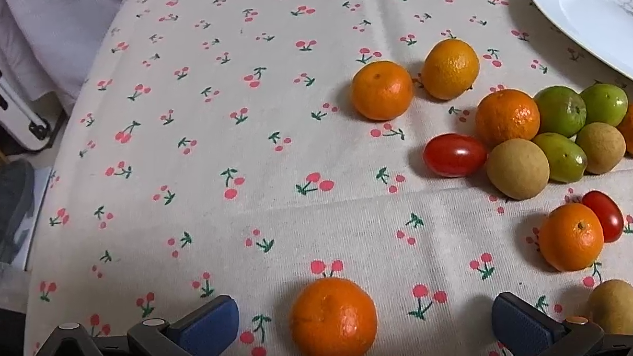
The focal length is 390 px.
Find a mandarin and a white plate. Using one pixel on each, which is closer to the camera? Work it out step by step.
Mandarin: at (332, 316), depth ≈ 12.8 cm
White plate: at (613, 21), depth ≈ 26.0 cm
Comparison: 12.8 < 26.0
Closer: mandarin
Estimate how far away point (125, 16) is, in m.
0.275
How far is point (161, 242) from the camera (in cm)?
16.9
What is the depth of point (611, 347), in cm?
8.1
